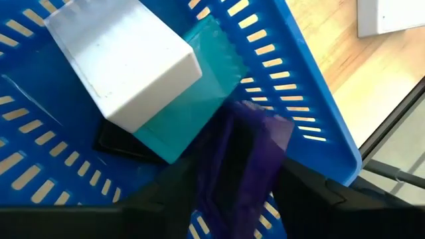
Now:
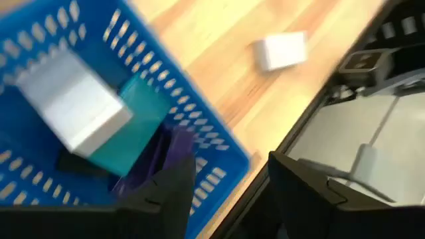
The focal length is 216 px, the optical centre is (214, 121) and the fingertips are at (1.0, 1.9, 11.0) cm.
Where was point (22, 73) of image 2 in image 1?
[56, 9]
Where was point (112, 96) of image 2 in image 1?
[175, 36]
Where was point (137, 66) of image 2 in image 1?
[207, 9]
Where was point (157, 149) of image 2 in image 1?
[225, 133]
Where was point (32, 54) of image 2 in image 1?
out of view
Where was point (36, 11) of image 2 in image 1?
out of view
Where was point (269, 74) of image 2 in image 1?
[371, 40]
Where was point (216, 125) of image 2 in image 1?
[320, 108]
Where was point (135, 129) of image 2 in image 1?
[196, 100]
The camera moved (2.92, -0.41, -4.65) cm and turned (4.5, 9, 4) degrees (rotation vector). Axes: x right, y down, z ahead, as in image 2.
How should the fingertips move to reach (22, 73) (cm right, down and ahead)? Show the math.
Same point in image 1: (56, 9)
Lens distortion: small
Without the rotation = (56, 9) rotated by (-4.5, -9, -4) degrees = (-4, 29)
Parallax in y = 29 - 73 = -44 px
Pixels from centre = 29 - 121 = -92 px
Depth = (focal length · move down - pixels from centre · move ahead) / parallax = (216 · (-0.41) - (-92) · (-4.65)) / (-44) = (-88.56 - 427.8) / (-44) = -516.36 / (-44) = 11.7 cm
Right of the camera = (x - centre x) · depth / focal length = (22 - 214) · 11.7 / 216 = -10.4 cm
Down from the camera = (y - centre y) · depth / focal length = (73 - 121) · 11.7 / 216 = -2.6 cm
From the fingertips = (right, down, depth) - fingertips = (-10.4, -2.6, 11.7) - (1.0, 1.9, 11.0) = (-11.4, -4.5, 0.7) cm
Between the fingers? no
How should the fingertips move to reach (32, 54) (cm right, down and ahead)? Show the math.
Same point in image 1: out of view, so can't triangulate
Depth ≈ 11.8 cm
Right of the camera ≈ -10.1 cm
Down from the camera ≈ -3.7 cm
From the fingertips = (right, down, depth) - fingertips = (-10.1, -3.7, 11.8) - (1.0, 1.9, 11.0) = (-11.1, -5.6, 0.8) cm
Between the fingers? no
